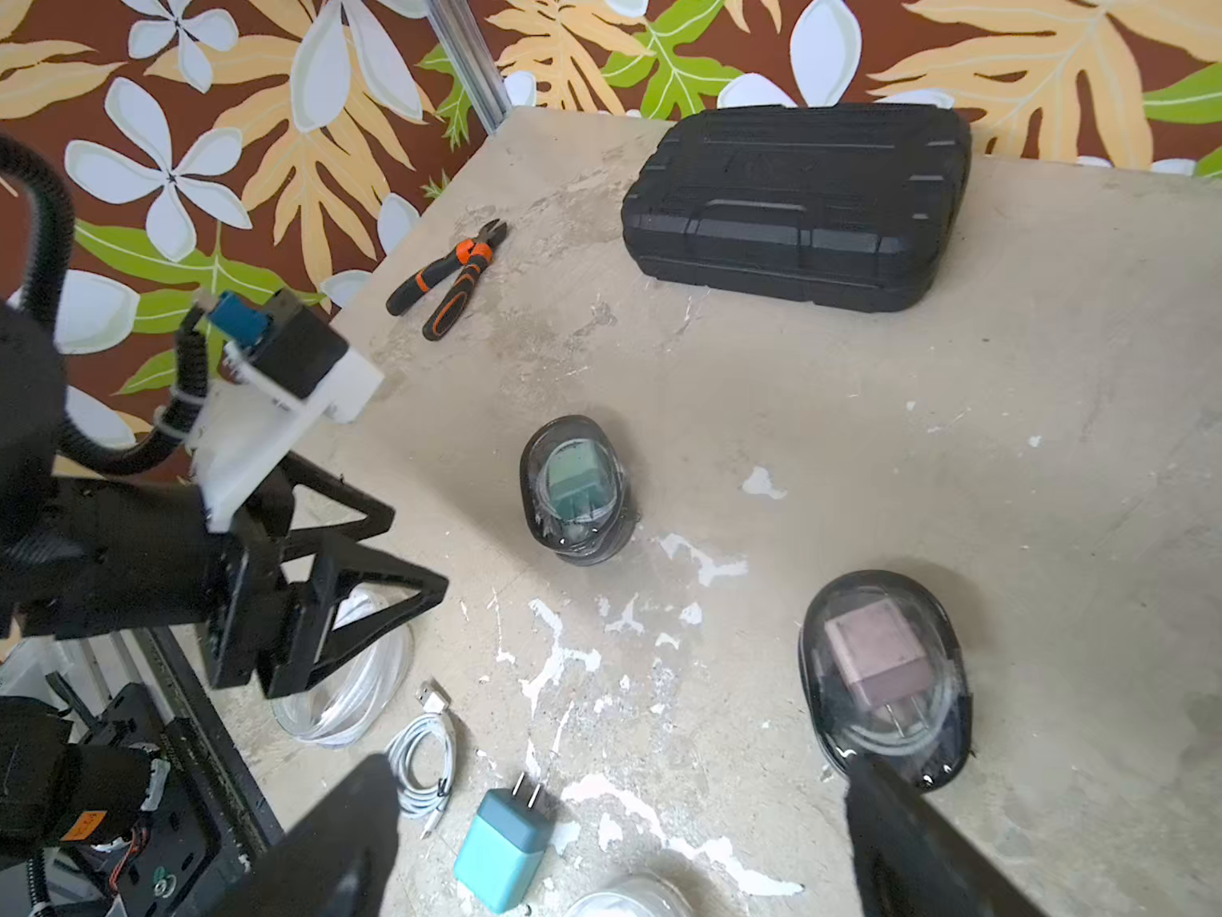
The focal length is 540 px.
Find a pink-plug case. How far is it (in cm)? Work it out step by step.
Location: (884, 674)
Opposite edges: (807, 703), (963, 662)
Apparent size = √((963 − 807)² + (703 − 662)²) = 161 px
True size ≈ 7.9 cm
Depth = focal length × true size / apparent size = 540 × 7.9 / 161 = 26.5 cm
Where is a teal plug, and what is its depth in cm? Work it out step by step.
Location: (505, 850)
Opposite edges: (471, 826), (541, 858)
Apparent size = √((541 − 471)² + (858 − 826)²) = 77 px
True size ≈ 4.5 cm
Depth = focal length × true size / apparent size = 540 × 4.5 / 77 = 31.6 cm
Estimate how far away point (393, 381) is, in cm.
56.7
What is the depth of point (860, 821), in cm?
9.0
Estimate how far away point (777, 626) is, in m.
0.335
